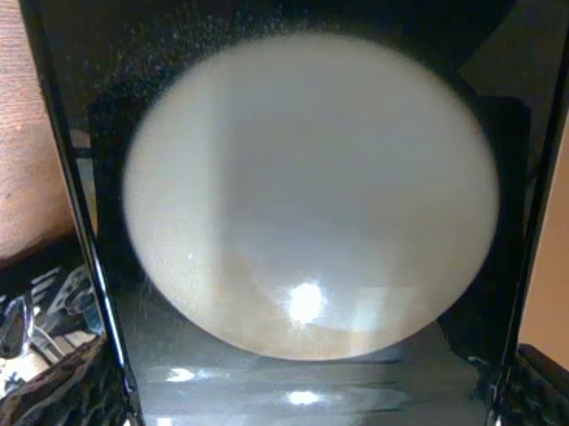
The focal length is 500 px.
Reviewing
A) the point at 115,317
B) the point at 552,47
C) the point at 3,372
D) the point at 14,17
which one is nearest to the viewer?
the point at 552,47

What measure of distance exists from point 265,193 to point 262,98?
1.4 cm

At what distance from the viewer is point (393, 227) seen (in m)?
0.08

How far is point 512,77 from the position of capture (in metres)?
0.07

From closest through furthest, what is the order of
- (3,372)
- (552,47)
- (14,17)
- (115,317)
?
(552,47) → (115,317) → (14,17) → (3,372)

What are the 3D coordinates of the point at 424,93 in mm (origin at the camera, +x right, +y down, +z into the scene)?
(20, -17, 68)

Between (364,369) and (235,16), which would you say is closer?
(235,16)

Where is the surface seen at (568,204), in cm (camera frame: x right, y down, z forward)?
(48.0, -1.4, 81.3)

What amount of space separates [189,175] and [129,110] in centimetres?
1.2

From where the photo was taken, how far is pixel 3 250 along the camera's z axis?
1.152 ft

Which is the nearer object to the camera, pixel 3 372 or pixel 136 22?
pixel 136 22

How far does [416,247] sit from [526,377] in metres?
0.03

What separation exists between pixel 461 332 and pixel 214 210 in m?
0.05

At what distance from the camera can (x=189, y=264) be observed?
3.21 inches

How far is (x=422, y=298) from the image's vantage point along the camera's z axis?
0.08 meters

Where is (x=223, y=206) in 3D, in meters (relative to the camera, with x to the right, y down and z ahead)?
(-0.009, -0.001, 0.076)

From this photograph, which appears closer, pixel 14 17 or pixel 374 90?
pixel 374 90

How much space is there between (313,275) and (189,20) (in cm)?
4.2

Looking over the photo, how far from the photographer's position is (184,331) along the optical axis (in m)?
0.09

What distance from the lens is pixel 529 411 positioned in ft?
0.27

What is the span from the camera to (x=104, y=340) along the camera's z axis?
0.301ft

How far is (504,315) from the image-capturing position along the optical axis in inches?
3.33

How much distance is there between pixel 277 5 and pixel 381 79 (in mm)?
17
